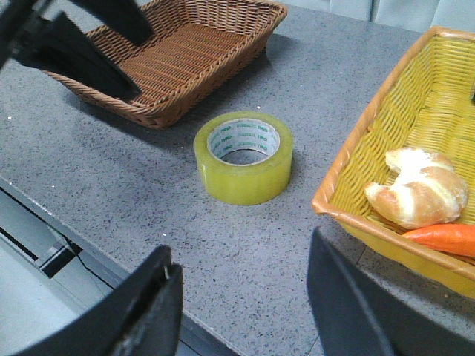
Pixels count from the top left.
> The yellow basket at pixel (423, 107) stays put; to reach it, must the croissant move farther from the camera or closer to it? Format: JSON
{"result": "farther"}
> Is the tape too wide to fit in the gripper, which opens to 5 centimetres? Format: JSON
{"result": true}
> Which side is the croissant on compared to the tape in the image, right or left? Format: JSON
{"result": "right"}
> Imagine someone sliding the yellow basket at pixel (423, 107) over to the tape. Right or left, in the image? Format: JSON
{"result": "left"}
